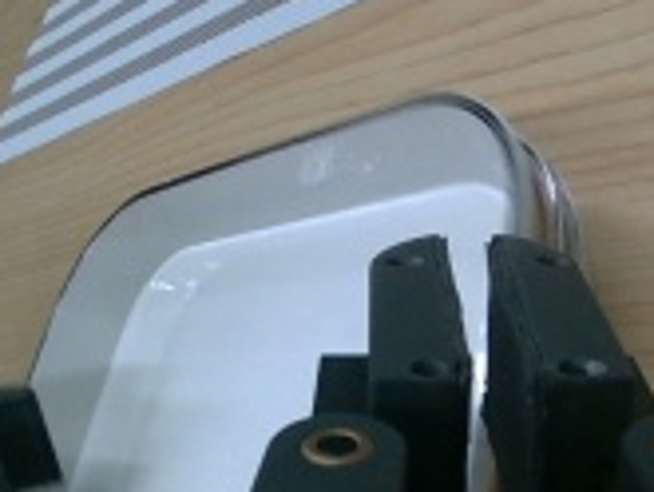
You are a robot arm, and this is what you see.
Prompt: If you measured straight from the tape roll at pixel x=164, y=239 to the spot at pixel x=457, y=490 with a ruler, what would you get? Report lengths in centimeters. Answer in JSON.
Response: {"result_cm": null}

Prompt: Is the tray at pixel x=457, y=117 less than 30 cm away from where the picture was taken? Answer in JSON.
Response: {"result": true}

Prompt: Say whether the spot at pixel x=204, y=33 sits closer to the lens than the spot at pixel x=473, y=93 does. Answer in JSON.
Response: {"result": false}

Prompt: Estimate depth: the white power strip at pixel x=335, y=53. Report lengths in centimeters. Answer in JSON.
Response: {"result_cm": null}

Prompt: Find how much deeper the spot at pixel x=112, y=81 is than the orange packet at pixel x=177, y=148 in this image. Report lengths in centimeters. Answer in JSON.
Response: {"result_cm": null}

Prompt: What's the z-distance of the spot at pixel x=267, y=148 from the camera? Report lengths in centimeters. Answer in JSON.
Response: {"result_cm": 19.8}

